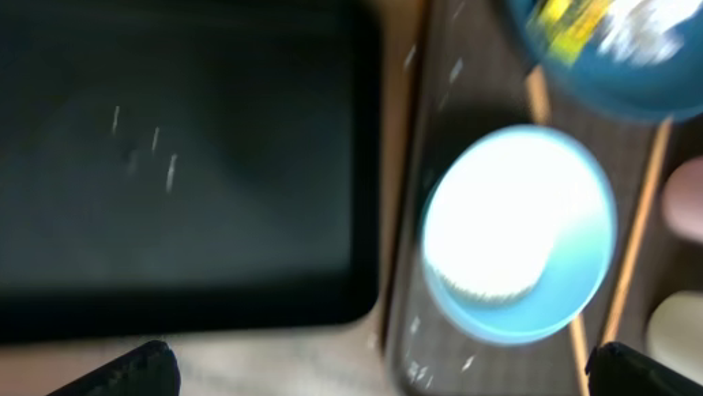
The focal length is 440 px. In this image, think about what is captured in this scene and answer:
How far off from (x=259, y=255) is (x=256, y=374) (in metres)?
0.07

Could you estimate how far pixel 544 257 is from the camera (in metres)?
0.29

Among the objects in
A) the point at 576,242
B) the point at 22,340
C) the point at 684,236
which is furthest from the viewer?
the point at 684,236

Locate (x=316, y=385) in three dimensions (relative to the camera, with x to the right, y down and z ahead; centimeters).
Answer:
(-2.2, 11.8, 27.7)

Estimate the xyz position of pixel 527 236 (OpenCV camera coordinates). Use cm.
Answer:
(12.0, 2.6, 29.2)

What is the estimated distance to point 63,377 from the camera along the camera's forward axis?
0.25m

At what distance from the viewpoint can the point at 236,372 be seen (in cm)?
26.8

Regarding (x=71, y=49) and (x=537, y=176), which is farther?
(x=537, y=176)

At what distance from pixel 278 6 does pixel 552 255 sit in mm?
232

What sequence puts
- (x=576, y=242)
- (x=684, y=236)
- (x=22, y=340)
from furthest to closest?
(x=684, y=236) → (x=576, y=242) → (x=22, y=340)

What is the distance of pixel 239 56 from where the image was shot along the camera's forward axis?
26.0 cm

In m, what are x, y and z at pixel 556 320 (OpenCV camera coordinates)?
(0.125, 0.075, 0.258)

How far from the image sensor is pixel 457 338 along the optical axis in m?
0.29

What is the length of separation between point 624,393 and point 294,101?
0.23 m

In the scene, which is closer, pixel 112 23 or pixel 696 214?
pixel 112 23

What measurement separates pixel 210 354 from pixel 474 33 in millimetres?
259

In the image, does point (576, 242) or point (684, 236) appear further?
point (684, 236)

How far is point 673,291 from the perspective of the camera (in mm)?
319

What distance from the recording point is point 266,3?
0.840 ft

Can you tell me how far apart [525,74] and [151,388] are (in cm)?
28.3

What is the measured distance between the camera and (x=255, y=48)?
0.857ft

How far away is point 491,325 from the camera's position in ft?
0.84

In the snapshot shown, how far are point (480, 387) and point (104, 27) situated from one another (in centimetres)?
31.5
